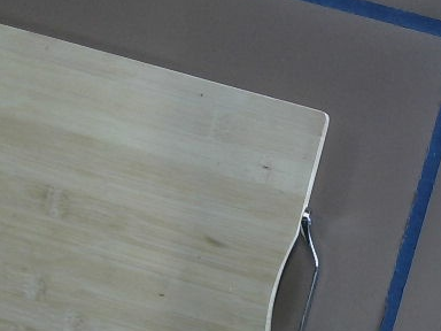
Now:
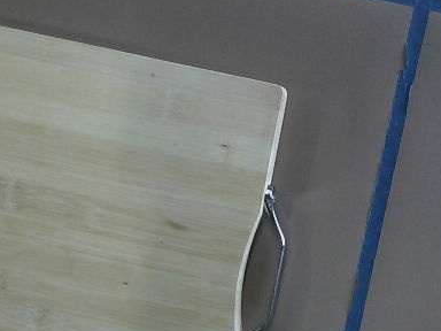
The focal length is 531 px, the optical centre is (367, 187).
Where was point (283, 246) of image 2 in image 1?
[316, 268]
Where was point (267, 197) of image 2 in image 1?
[304, 219]
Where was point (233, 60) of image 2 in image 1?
[279, 84]
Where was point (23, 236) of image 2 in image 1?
[66, 242]
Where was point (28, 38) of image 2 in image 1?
[84, 53]
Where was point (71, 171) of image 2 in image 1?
[117, 183]
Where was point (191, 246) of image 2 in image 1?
[227, 263]
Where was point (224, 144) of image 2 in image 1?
[266, 165]
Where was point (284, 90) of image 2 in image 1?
[327, 116]
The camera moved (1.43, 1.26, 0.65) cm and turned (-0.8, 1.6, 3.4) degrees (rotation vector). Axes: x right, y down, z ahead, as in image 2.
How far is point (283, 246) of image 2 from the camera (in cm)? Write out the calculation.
In image 1: (316, 268)
Lens distortion: small
Without the rotation = (316, 268) rotated by (0.8, -1.6, -3.4) degrees = (306, 264)
Parallax in x = 306 − 283 = 23 px
Pixels from centre = 306 − 367 = -61 px
Depth = (focal length × move right − pixels from centre × move ahead) ÷ parallax = (531 × 1.43 − (-61) × 0.65) ÷ 23 = (759.33 − (-39.65)) ÷ 23 = 798.98 ÷ 23 = 34.7 cm
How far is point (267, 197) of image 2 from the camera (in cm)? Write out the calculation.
In image 1: (304, 219)
Lens distortion: small
Without the rotation = (304, 219) rotated by (0.8, -1.6, -3.4) degrees = (291, 216)
Parallax in x = 291 − 267 = 24 px
Pixels from centre = 291 − 367 = -76 px
Depth = (focal length × move right − pixels from centre × move ahead) ÷ parallax = (531 × 1.43 − (-76) × 0.65) ÷ 24 = (759.33 − (-49.4)) ÷ 24 = 808.73 ÷ 24 = 33.7 cm
